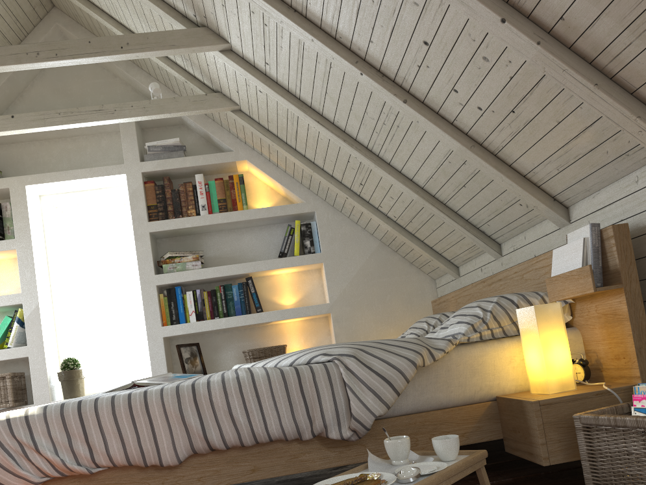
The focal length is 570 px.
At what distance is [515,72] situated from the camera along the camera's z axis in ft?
5.29

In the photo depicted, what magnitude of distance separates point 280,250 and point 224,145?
0.75m

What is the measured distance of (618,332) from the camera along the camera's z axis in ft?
5.17

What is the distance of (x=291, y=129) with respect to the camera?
3.02 meters

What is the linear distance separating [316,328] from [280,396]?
212 centimetres

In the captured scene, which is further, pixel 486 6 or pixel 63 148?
pixel 63 148

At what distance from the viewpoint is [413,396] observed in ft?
5.53

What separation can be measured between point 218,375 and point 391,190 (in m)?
1.42

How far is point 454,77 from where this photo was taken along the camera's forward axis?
71.0 inches

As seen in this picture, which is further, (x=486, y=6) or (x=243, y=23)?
(x=243, y=23)

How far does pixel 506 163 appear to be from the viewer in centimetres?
201

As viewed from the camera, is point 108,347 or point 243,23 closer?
point 243,23

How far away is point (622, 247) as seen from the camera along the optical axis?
61.6 inches

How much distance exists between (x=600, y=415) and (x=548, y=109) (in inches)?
33.3

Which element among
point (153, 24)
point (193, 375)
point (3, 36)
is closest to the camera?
point (193, 375)

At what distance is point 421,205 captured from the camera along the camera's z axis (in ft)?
8.72

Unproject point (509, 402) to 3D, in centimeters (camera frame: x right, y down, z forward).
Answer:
(54, 46, 161)

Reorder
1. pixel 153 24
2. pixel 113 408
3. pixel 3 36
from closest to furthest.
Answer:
1. pixel 113 408
2. pixel 153 24
3. pixel 3 36

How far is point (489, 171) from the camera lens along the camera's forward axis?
2036 mm

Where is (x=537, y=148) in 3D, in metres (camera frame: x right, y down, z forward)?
(0.67, -0.29, 1.82)

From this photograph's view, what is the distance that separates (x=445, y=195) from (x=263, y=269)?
143cm

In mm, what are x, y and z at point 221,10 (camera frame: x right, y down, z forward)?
(-405, -913, 2412)

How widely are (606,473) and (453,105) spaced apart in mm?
1197
